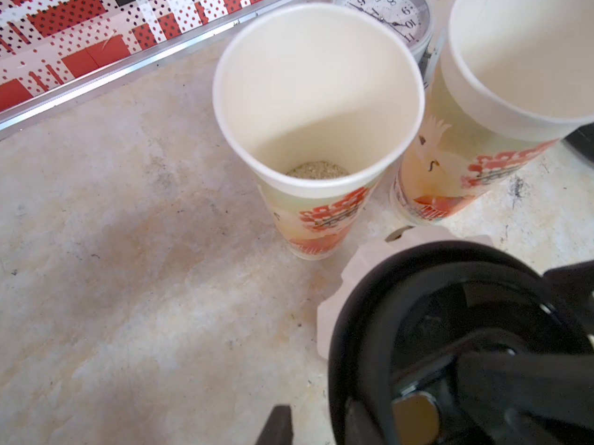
Please report the distance between the lens and the small white clock located at [384, 8].
a) 60.2 cm
b) 16.9 cm
c) 31.9 cm
d) 8.9 cm
=> c
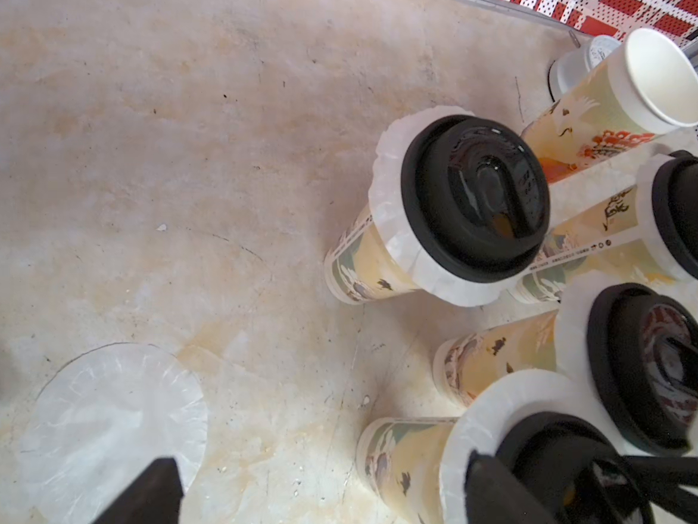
Please report the distance between the lens and the lid located at [474, 199].
a) 9.6 cm
b) 20.0 cm
=> b
